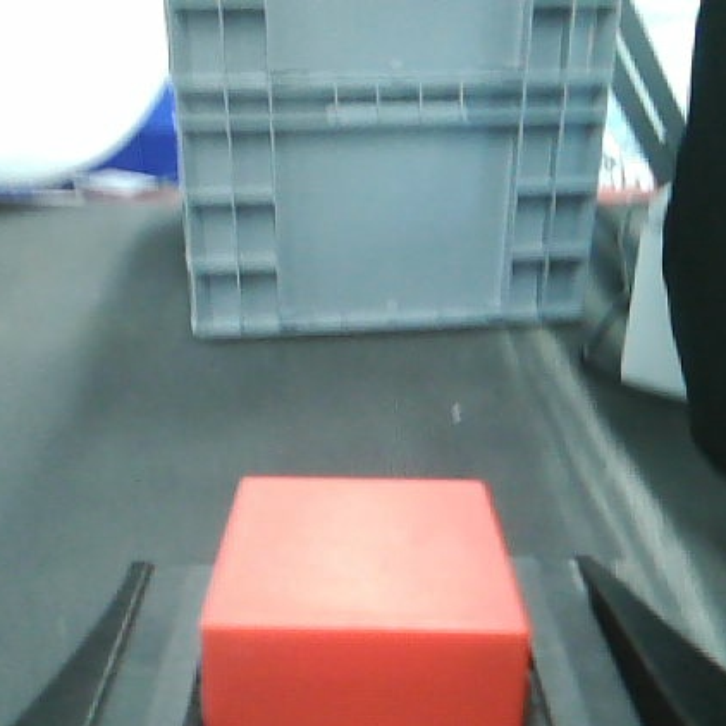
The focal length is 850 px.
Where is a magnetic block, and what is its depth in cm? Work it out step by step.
Location: (369, 628)
Endpoints: (203, 652), (529, 652)
Apparent span = 529 - 203 = 326 px
Real span: about 3.2 cm
Depth = focal length * real span / apparent span = 850 * 3.2 / 326 = 8.3 cm
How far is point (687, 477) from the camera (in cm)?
59.6
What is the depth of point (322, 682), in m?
0.086
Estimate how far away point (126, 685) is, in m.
0.086
